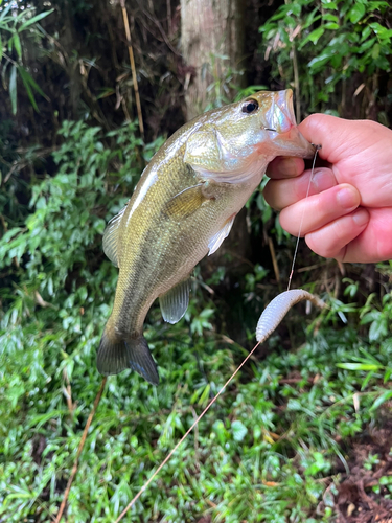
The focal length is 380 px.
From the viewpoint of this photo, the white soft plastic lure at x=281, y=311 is 24 centimetres away.
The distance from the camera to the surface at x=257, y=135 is 25 centimetres.
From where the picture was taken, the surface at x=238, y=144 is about 25 centimetres away.
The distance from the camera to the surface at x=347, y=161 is 28 centimetres.
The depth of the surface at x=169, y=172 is 27 centimetres.
